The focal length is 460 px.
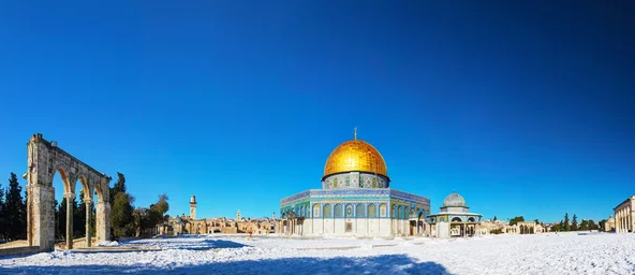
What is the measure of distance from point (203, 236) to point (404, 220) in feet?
69.7

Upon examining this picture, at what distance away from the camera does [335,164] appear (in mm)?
47339

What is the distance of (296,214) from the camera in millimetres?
46083

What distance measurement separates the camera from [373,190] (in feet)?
140

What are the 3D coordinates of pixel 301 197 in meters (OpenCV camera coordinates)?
(-1.50, 5.78, 44.62)

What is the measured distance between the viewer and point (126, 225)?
3543cm

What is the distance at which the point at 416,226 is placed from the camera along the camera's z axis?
46.3 m

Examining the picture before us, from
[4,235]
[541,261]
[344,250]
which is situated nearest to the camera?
[541,261]

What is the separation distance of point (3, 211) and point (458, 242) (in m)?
28.8

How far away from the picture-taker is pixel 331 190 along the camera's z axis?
42680 mm

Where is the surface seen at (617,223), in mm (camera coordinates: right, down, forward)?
(28350, 8175, 43544)

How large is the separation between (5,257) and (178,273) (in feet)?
22.8

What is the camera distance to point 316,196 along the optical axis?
140 feet

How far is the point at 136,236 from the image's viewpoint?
137 ft

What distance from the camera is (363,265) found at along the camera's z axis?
46.4 feet

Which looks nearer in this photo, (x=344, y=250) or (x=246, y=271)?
(x=246, y=271)

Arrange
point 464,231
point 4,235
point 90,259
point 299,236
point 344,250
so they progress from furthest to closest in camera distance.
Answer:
point 464,231 > point 299,236 > point 4,235 > point 344,250 > point 90,259

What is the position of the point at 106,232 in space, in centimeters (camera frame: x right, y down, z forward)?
(-1235, 557, 2701)

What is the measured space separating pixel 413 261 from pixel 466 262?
219 cm

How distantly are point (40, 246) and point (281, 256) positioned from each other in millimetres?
9106

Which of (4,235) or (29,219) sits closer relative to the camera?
(29,219)

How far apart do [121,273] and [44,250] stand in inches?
310

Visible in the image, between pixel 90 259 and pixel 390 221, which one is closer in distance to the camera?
pixel 90 259
